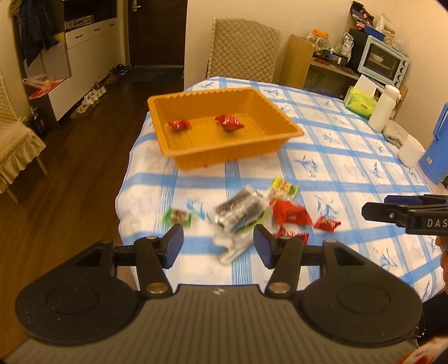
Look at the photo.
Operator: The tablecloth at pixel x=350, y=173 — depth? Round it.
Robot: 0.42 m.
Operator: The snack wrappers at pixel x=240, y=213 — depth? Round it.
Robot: 0.30 m.
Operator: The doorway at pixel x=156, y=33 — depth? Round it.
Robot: 2.41 m.
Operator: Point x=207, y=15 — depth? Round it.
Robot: 1.10 m.
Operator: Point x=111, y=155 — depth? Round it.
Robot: 1.43 m.
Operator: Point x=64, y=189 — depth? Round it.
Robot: 1.16 m.
